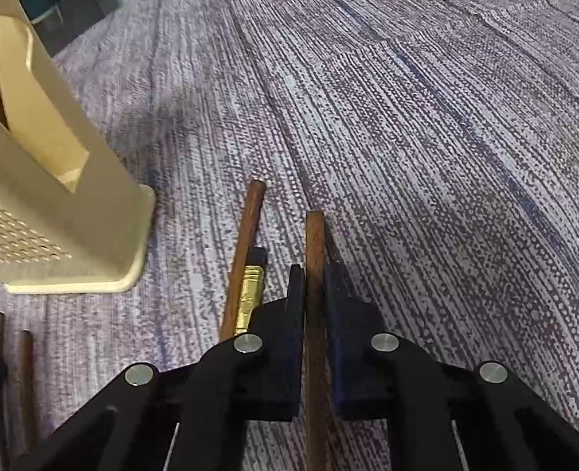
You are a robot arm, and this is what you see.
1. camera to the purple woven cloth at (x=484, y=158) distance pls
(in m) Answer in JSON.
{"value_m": 0.141}
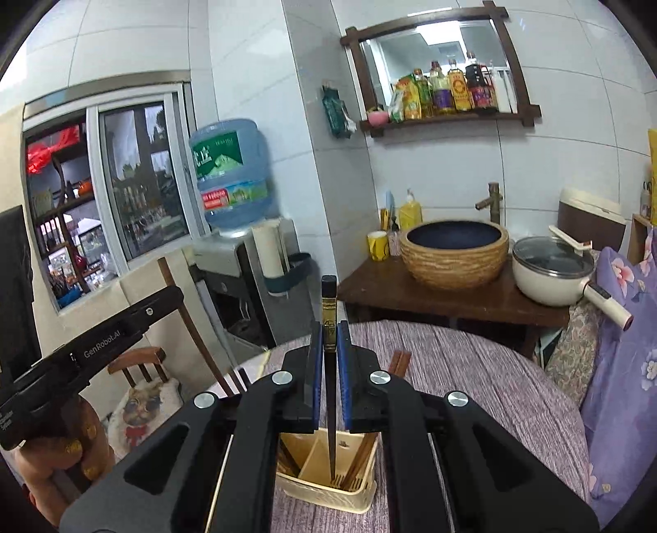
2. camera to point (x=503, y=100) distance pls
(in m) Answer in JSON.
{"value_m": 0.589}
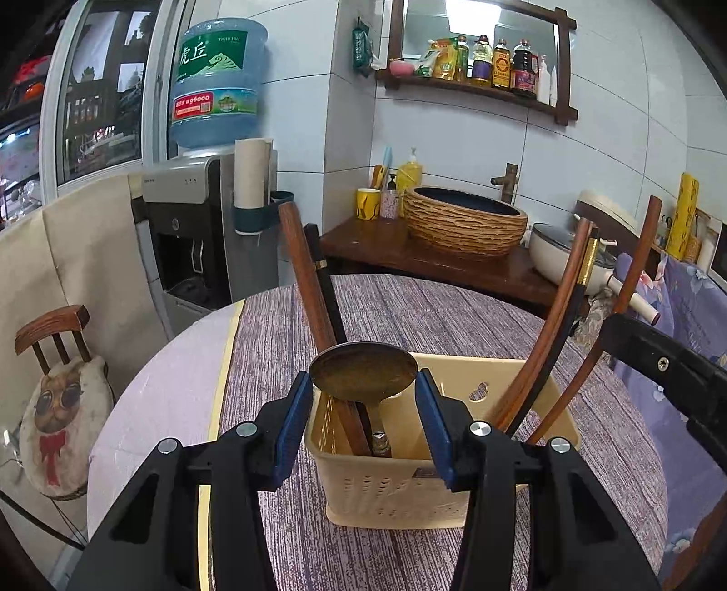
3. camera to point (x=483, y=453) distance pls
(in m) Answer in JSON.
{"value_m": 0.065}
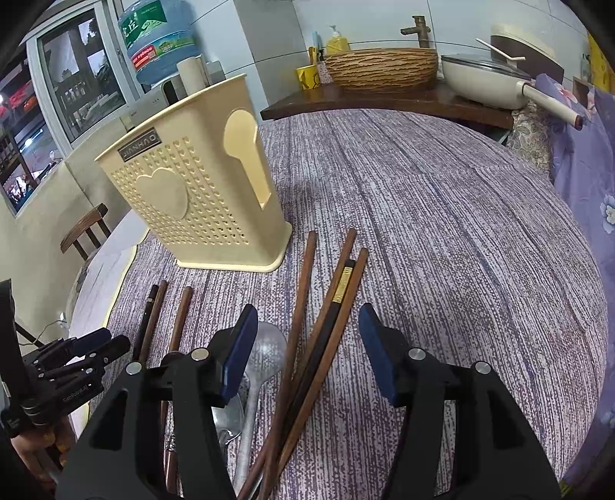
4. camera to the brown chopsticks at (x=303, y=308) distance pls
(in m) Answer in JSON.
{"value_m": 0.173}
